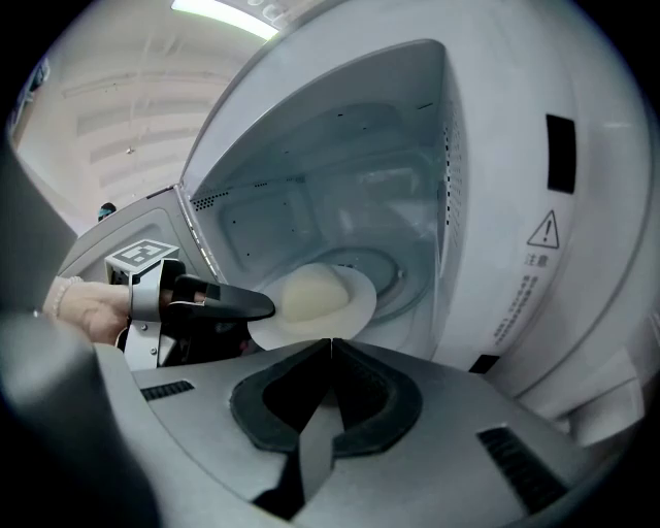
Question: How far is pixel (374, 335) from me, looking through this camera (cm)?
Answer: 13.7 centimeters

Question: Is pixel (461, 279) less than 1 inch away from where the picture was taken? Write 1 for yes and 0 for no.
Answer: 0

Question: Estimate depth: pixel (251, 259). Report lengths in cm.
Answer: 26.5 centimeters

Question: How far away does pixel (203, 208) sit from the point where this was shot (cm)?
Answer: 18.4 centimeters

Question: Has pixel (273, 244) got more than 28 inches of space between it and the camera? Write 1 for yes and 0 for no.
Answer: 0

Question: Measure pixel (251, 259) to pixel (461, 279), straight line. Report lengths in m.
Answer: 0.293 meters

